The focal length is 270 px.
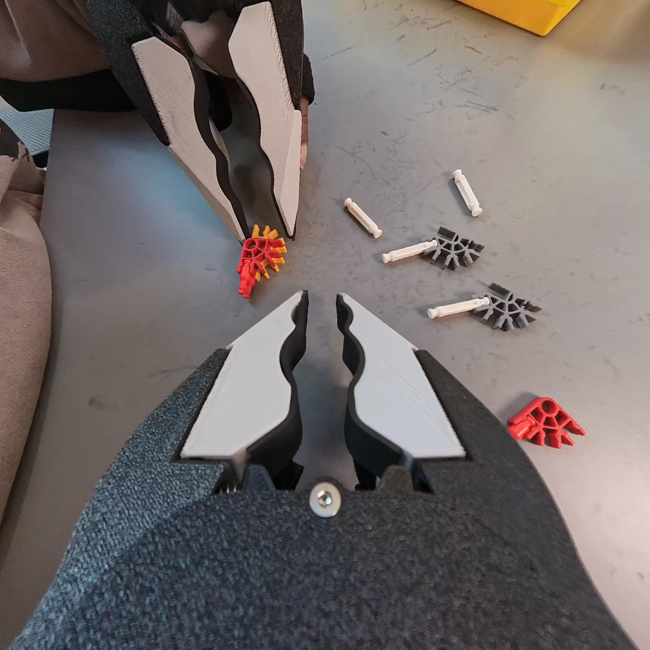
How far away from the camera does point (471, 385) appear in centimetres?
14.7

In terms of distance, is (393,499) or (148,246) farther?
(148,246)

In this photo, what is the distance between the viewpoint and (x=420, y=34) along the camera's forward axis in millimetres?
220

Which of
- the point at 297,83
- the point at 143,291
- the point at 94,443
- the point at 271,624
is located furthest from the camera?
the point at 143,291

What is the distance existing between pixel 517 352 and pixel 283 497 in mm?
151

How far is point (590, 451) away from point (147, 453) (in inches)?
7.43

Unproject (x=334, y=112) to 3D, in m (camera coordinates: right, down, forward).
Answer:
(0.008, -0.161, 0.207)

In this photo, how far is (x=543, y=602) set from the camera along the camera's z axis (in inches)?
1.58

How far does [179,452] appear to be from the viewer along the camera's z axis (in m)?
0.064

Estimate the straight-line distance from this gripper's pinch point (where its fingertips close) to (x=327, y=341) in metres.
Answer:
0.026

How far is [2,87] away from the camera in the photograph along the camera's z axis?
8.93 inches

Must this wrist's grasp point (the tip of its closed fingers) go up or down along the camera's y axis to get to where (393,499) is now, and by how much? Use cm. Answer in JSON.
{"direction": "down", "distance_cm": 4.8}

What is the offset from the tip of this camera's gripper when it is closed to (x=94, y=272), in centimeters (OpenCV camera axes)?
(-15.8, -2.2, 3.5)

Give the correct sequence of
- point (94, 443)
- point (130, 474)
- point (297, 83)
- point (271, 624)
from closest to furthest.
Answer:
point (271, 624) < point (130, 474) < point (297, 83) < point (94, 443)

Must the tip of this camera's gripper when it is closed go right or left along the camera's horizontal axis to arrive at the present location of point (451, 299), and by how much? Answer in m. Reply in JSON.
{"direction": "right", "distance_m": 0.075}

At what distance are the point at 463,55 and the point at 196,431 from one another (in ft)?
1.007

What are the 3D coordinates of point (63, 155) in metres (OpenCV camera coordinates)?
(-0.210, -0.136, 0.219)

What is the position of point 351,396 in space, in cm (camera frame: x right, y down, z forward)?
(0.8, 2.1, 7.9)

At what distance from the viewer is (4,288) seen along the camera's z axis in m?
0.161

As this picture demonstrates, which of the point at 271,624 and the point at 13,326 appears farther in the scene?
the point at 13,326

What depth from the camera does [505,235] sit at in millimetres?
169

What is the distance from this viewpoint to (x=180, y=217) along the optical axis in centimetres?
19.4

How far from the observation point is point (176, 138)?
0.476ft

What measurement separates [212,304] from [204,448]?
0.125 m

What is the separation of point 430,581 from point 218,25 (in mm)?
230

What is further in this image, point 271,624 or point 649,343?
point 649,343

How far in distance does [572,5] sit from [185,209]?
1.057ft
